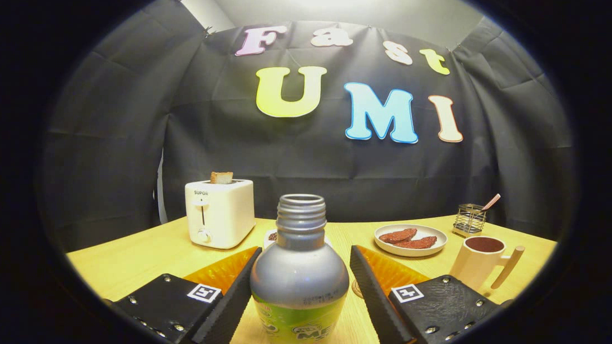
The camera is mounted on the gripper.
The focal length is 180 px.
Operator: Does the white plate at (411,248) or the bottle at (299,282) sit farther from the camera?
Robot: The white plate.
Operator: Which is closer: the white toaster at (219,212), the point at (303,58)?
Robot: The white toaster at (219,212).
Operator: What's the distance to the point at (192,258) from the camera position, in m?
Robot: ~0.283 m.
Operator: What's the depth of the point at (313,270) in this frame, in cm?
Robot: ~9.1 cm.
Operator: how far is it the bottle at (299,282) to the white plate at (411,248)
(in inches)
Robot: ~12.9 in.
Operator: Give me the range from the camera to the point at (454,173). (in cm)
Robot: ~65.8 cm.
